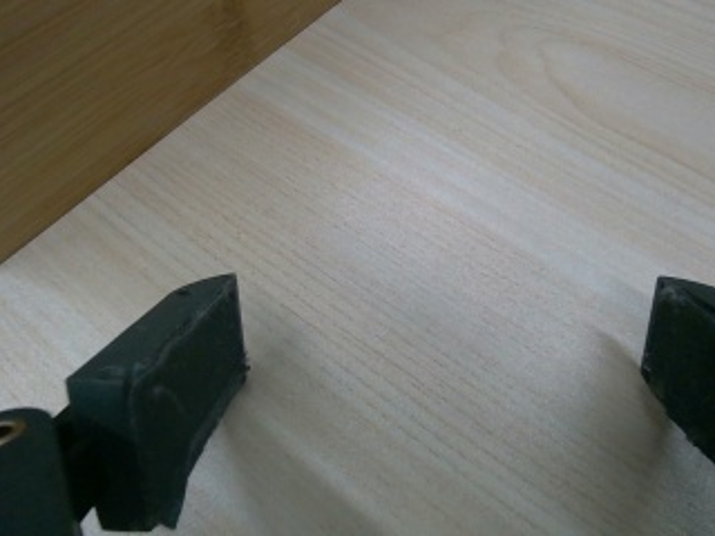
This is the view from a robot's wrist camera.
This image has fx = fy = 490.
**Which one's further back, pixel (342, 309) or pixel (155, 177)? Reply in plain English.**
For pixel (342, 309) versus pixel (155, 177), the deeper object is pixel (155, 177).

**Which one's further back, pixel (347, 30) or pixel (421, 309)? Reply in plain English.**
For pixel (347, 30) versus pixel (421, 309), the deeper object is pixel (347, 30).

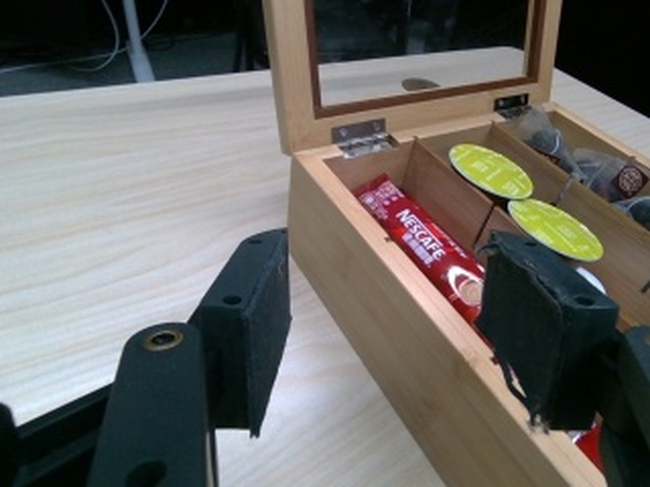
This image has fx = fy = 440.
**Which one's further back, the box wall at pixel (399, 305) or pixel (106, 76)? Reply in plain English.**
For the box wall at pixel (399, 305) versus pixel (106, 76), the deeper object is pixel (106, 76).

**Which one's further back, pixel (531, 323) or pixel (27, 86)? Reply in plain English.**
For pixel (531, 323) versus pixel (27, 86), the deeper object is pixel (27, 86).

